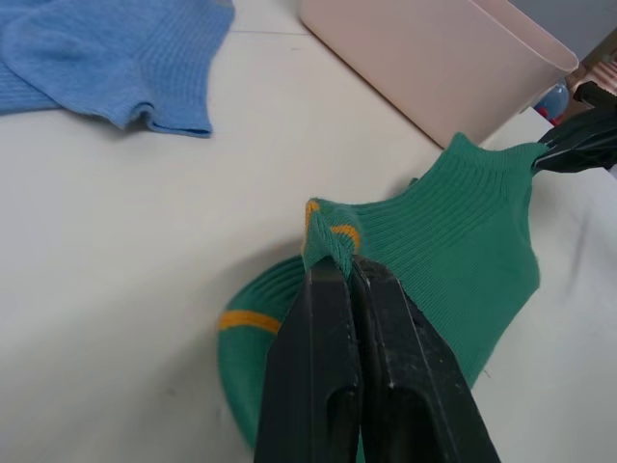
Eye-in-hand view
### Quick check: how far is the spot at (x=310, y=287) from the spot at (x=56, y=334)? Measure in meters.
~0.096 meters.

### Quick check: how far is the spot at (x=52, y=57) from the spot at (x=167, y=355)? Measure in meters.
~0.160 meters.

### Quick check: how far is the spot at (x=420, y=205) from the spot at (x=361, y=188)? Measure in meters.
~0.064 meters.

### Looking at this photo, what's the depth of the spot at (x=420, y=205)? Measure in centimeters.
~18.8 centimeters.

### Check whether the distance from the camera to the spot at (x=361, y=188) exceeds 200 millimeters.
Yep.

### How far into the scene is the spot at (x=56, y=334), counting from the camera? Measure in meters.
~0.121 meters.

